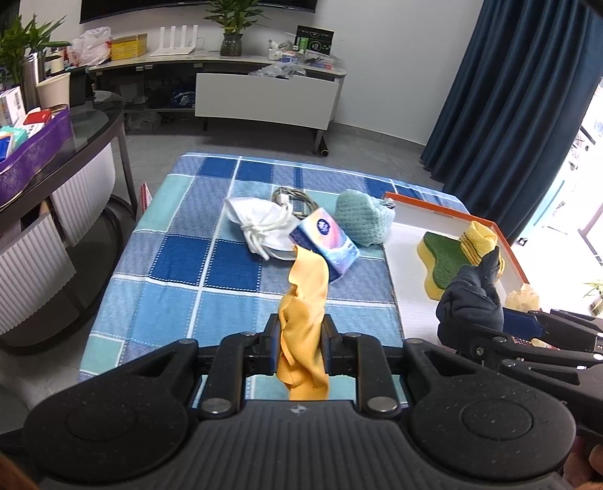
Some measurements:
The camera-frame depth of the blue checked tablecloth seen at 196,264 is 11.9 in.
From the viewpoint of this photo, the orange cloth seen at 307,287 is 5.9 in away.
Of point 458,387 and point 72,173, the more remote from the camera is point 72,173.
